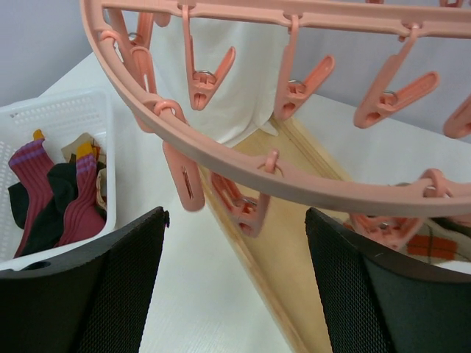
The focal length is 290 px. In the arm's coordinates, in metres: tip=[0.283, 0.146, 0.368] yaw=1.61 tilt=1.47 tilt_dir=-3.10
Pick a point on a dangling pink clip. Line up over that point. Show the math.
Dangling pink clip: pixel (203, 82)
Going straight down, the gripper lands at: (236, 210)
Gap right in the picture ~ -0.026 m
Gap up in the picture ~ 0.111 m
Picture right, in the arm's axes = (cos(yaw), sin(yaw)) = (cos(1.61), sin(1.61)) = (-0.039, 0.999)
Picture up, in the arm's axes = (-sin(yaw), cos(yaw)) = (-0.999, -0.039)
Move = gap right * picture right + gap up * picture up = -0.026 * (-0.039, 0.999) + 0.111 * (-0.999, -0.039) = (-0.110, -0.030) m
New position = tip + move = (0.283, 0.146) + (-0.110, -0.030) = (0.173, 0.116) m
Length of the move = sqrt((-0.110)**2 + (-0.030)**2) = 0.114 m
Lined up to begin with (within 0.02 m)? 0.114 >= 0.02, so no
